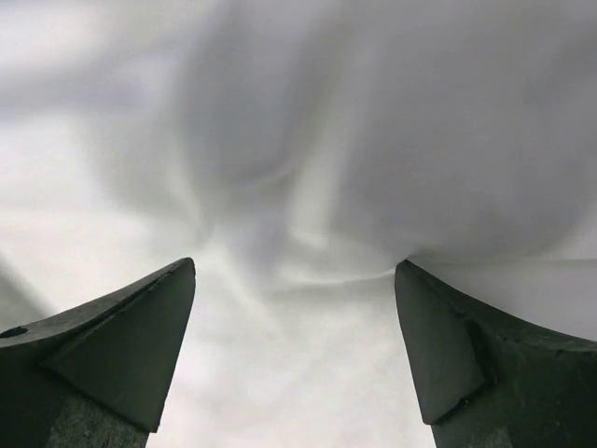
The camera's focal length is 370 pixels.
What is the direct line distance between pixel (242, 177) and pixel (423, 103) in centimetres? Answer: My estimate is 6.9 cm.
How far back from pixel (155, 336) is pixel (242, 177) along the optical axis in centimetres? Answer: 2.9 cm.
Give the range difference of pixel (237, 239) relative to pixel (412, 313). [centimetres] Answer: It's 3.0 cm deeper.
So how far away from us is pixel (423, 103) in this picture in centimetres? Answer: Roughly 11.9 cm from the viewpoint.
